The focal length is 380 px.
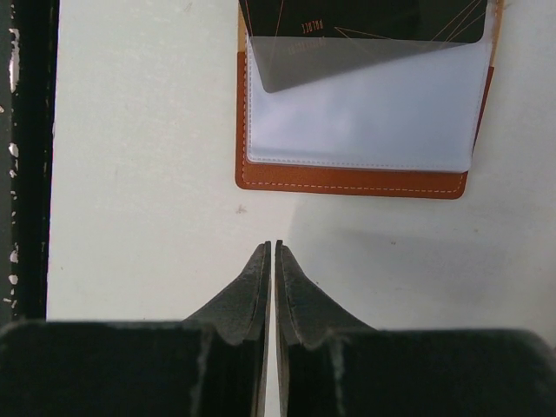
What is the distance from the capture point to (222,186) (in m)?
0.172

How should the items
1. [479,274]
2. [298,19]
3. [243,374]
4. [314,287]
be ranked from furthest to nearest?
1. [479,274]
2. [298,19]
3. [314,287]
4. [243,374]

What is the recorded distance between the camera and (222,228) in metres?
0.179

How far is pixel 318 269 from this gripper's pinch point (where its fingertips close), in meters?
0.047

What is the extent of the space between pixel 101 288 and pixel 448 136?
179mm

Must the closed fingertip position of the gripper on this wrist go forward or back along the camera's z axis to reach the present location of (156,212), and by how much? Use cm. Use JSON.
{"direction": "forward", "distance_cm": 2.6}

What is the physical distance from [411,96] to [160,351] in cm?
14.5

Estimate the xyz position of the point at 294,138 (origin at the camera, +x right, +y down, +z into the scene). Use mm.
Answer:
(7, -28, 152)

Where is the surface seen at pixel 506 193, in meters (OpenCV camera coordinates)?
(0.108, -0.007, 0.177)

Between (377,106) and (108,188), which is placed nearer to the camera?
(377,106)

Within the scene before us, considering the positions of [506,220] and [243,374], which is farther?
[506,220]

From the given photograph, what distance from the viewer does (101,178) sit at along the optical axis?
0.169 meters

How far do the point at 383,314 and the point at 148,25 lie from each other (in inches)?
6.93

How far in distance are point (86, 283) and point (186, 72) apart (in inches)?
4.57

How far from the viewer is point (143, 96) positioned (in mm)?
157

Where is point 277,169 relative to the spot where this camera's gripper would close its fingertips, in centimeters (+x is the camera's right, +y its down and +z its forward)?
(0.2, -3.4, 1.4)

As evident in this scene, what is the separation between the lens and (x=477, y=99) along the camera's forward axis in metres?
0.151

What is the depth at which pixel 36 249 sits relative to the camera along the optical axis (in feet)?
0.594

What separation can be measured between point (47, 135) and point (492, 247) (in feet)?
0.708

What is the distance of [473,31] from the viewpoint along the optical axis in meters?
0.142

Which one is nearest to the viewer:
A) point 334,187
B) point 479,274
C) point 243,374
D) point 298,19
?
point 243,374

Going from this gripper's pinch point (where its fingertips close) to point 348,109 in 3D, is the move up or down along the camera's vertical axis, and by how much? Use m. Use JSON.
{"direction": "up", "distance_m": 0.056}

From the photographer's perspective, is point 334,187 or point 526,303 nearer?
point 334,187

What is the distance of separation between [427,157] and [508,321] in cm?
11.3

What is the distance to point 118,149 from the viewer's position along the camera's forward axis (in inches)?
6.49

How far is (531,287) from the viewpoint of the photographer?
195 millimetres

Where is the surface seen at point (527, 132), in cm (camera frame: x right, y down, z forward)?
(11.2, -3.4, 16.7)
